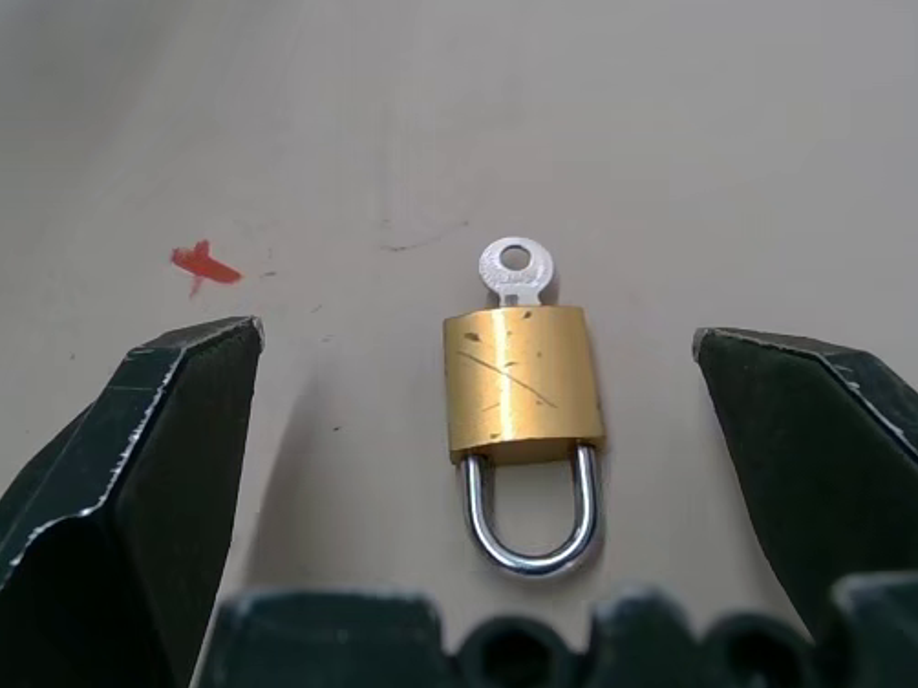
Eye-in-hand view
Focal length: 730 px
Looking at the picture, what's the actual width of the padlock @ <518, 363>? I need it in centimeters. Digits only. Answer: 2.2
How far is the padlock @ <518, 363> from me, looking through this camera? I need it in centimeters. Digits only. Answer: 10.6
